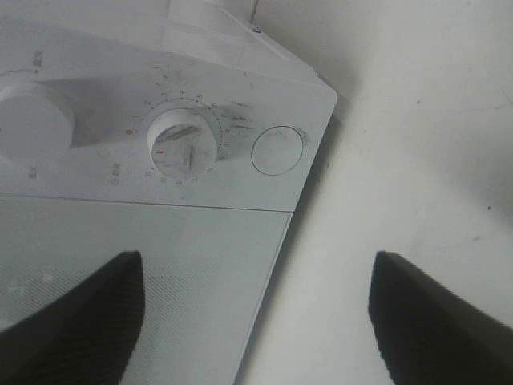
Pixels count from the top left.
After a left-right flip of the image, is the round button at (276,152) to the right or left of the numbered dial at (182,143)?
Answer: left
With a barrier placed midway between the numbered dial and the round button at (276,152), which side of it in the image, right or left, would the arm reach to grab the numbered dial?
Answer: left
